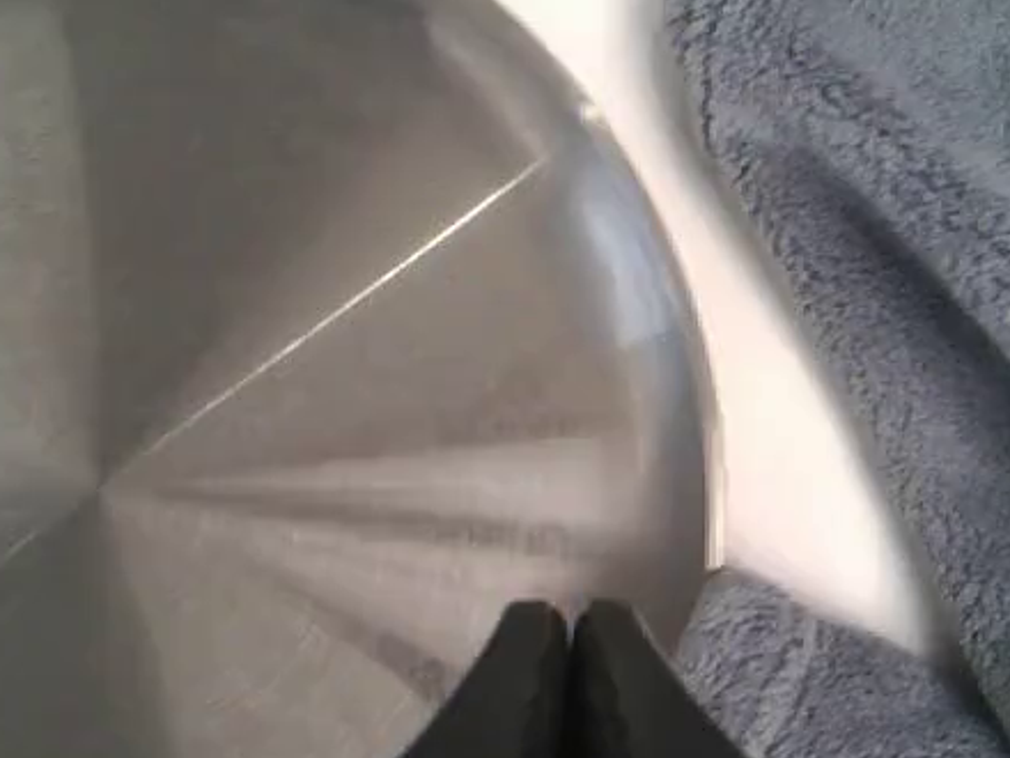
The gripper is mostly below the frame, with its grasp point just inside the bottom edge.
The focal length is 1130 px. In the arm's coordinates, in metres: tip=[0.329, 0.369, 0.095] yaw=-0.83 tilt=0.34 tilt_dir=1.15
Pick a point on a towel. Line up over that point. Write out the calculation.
Towel: pixel (997, 138)
Where the gripper would land: (625, 579)
Gap right in the image ≈ 0.062 m
Gap up in the image ≈ 0.080 m
Image right, in the arm's axes = (cos(yaw), sin(yaw)) = (cos(-0.83), sin(-0.83)) = (0.675, -0.738)
Image up, in the arm's axes = (-sin(yaw), cos(yaw)) = (0.738, 0.675)
Move = gap right × image right + gap up × image up = 0.062 × (0.675, -0.738) + 0.080 × (0.738, 0.675) = (0.101, 0.008) m
Target = tip + move = (0.329, 0.369) + (0.101, 0.008) = (0.430, 0.377) m
Length of the move = √(0.101² + 0.008²) = 0.101 m
Lined up before moving (within 0.02 m)? 0.101 ≥ 0.02, so no
